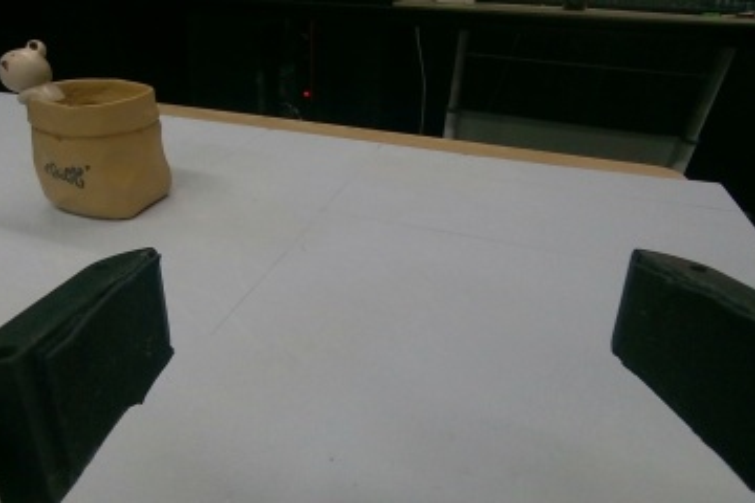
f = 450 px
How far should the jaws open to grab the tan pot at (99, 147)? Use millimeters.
79
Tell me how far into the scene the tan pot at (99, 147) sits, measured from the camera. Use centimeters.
27.4
